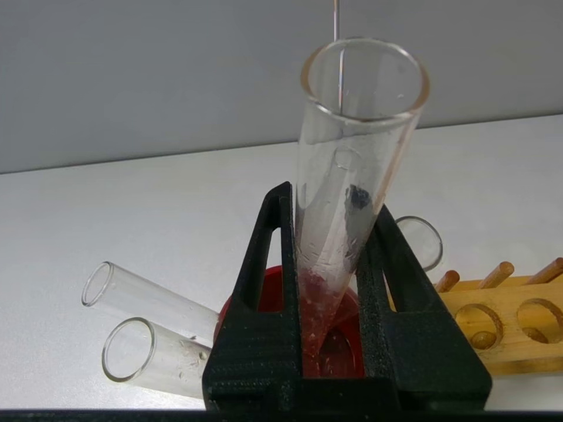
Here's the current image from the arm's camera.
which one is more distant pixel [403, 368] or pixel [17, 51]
pixel [17, 51]
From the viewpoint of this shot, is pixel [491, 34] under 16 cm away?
no
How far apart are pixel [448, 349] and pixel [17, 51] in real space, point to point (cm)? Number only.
33.3
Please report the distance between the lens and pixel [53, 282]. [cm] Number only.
32.5
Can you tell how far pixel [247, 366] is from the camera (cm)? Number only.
7.2
